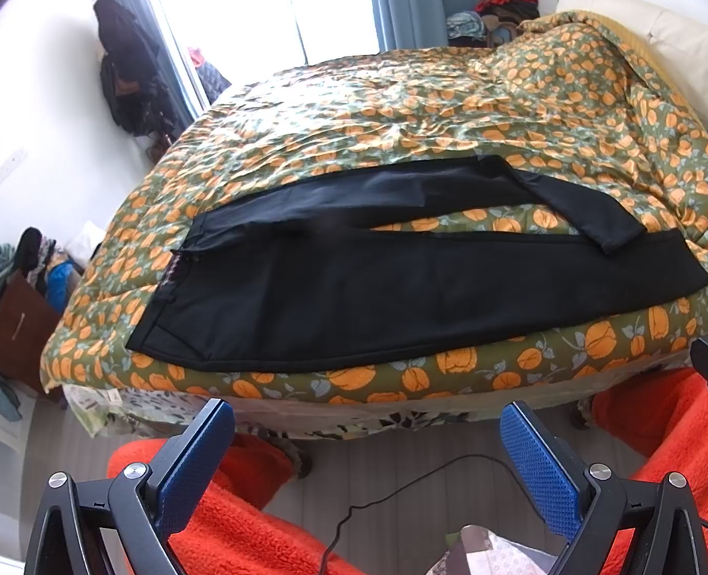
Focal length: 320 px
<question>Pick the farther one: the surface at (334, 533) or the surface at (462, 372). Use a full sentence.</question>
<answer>For the surface at (334, 533) versus the surface at (462, 372), the deeper object is the surface at (334, 533).</answer>
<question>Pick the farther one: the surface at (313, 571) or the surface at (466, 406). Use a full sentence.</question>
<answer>For the surface at (313, 571) versus the surface at (466, 406), the deeper object is the surface at (466, 406).</answer>
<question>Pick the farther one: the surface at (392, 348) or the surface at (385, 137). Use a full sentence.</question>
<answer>For the surface at (392, 348) versus the surface at (385, 137), the deeper object is the surface at (385, 137).</answer>
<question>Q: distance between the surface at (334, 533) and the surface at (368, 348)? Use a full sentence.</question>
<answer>The direct distance between the surface at (334, 533) and the surface at (368, 348) works out to 54.9 cm.</answer>
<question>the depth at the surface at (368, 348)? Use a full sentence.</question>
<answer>The camera is separated from the surface at (368, 348) by 34.3 cm.</answer>
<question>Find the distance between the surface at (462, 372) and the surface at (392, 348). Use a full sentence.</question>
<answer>The segment joining the surface at (462, 372) and the surface at (392, 348) has a length of 8.1 cm.</answer>
